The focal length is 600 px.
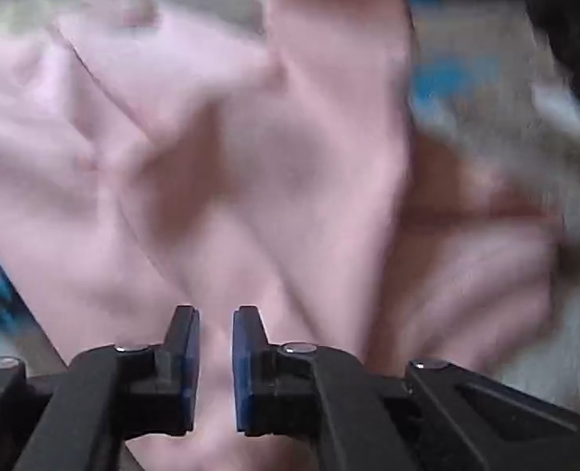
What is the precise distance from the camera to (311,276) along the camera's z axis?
21.4 centimetres

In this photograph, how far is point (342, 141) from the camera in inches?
10.24

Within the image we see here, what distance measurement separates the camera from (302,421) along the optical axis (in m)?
0.10

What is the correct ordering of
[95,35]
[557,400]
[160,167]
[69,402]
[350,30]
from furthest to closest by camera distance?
[95,35] > [350,30] > [160,167] > [557,400] > [69,402]

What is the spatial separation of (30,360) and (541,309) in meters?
0.18

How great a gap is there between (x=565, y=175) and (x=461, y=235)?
0.10 m

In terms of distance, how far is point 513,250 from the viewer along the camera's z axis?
9.07 inches

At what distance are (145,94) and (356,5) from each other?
113 mm

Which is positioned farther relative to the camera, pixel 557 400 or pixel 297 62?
pixel 297 62

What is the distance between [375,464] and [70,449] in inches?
1.46

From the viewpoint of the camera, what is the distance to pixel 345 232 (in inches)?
8.95

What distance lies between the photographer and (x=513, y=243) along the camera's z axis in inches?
9.18

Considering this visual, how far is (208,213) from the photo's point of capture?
0.720 ft

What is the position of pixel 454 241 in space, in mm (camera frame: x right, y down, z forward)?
(66, 3, 234)

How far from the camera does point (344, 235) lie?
0.743ft

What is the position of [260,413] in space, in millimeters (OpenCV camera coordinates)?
(-4, 30, 97)

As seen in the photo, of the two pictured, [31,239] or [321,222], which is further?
[321,222]

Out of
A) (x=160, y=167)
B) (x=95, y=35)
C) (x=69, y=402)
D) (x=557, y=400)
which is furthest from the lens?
(x=95, y=35)

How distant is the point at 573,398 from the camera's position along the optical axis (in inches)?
7.82

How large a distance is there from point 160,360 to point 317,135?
177mm

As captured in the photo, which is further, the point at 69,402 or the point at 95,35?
the point at 95,35

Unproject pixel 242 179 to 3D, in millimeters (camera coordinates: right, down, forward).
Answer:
(-19, -23, 240)

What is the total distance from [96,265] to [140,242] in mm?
18
